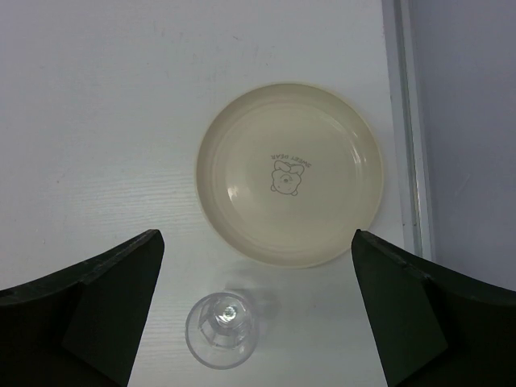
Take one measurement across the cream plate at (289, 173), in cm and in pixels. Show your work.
Real size ≈ 19.7 cm
Opposite edges: (225, 240), (354, 111)
Apparent size = √((354 − 225)² + (240 − 111)²) = 182 px
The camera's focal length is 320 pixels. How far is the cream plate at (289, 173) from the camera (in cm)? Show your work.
Depth = focal length × real size / apparent size = 320 × 19.7 / 182 = 34.6 cm
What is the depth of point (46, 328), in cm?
7.0
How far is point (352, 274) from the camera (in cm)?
33.8
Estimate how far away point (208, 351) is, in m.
0.324
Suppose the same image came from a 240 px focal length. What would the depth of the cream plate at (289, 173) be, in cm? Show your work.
Depth = focal length × real size / apparent size = 240 × 19.7 / 182 = 26.0 cm
